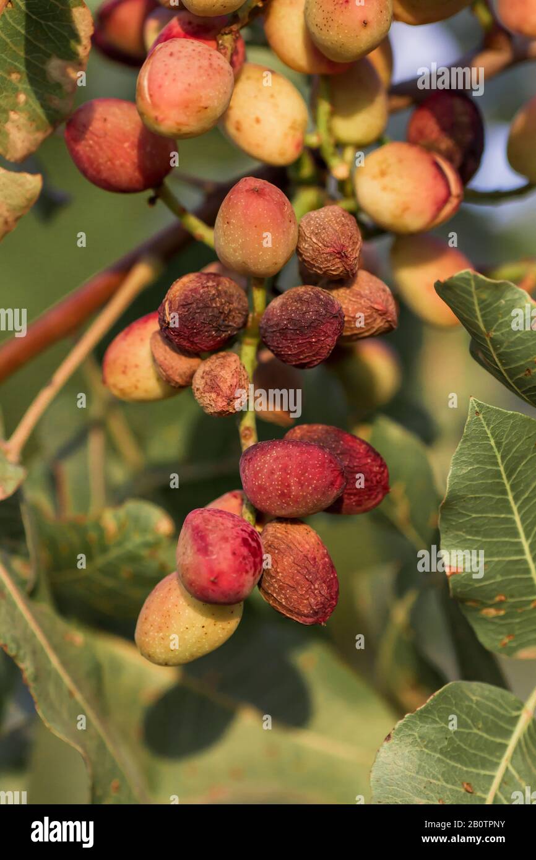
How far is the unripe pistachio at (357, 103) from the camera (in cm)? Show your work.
Edges: (358, 61), (364, 147)
Physical size ≈ 2.0 cm
Size in pixels = √((364 - 358)² + (147 - 61)²) = 86 px
Focal length ≈ 2010 px
Depth = focal length × physical size / size in pixels = 2010 × 2.0 / 86 = 46.7 cm
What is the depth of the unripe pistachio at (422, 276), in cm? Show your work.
Edges: (431, 235), (431, 324)
Physical size ≈ 2.1 cm
Size in pixels = 324 - 235 = 89 px
Depth = focal length × physical size / size in pixels = 2010 × 2.1 / 89 = 47.4 cm
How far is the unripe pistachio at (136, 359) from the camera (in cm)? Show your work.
Edges: (137, 320), (156, 401)
Physical size ≈ 1.9 cm
Size in pixels = √((156 - 137)² + (401 - 320)²) = 83 px
Depth = focal length × physical size / size in pixels = 2010 × 1.9 / 83 = 46.0 cm
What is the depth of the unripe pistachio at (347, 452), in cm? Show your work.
Edges: (317, 423), (368, 511)
Physical size ≈ 2.2 cm
Size in pixels = √((368 - 317)² + (511 - 423)²) = 102 px
Depth = focal length × physical size / size in pixels = 2010 × 2.2 / 102 = 43.4 cm
